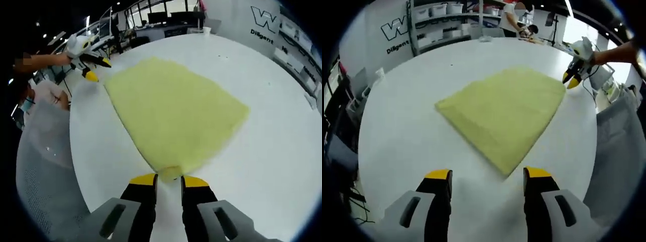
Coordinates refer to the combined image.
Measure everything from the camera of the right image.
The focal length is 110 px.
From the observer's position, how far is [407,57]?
1.513 m

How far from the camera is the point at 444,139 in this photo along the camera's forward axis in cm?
18.2

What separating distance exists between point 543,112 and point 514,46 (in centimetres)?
77.4

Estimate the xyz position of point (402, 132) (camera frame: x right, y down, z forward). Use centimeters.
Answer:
(-19.0, 2.8, 18.5)

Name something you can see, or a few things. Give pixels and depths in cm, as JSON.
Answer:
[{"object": "yellow garment", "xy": [502, 113], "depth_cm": 21.9}, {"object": "white table", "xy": [399, 136], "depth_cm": 17.9}]

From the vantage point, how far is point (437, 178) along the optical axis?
8.0 centimetres

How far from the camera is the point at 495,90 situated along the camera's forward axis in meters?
0.269

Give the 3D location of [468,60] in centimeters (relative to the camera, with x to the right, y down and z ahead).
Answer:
(-8.6, -28.0, 43.7)

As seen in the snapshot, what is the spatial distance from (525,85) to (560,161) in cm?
23.3

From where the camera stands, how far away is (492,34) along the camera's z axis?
112.3 cm

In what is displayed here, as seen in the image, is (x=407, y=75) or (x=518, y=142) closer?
(x=518, y=142)

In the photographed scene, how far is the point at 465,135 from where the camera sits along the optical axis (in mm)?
184

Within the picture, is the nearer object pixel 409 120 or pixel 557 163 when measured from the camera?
pixel 557 163

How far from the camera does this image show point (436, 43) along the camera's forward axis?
4.779 ft

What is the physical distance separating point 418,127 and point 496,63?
0.384 m

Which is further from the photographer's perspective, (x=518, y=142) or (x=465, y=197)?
(x=518, y=142)

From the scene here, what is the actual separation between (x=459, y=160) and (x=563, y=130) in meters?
0.222

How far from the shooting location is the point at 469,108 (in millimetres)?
225
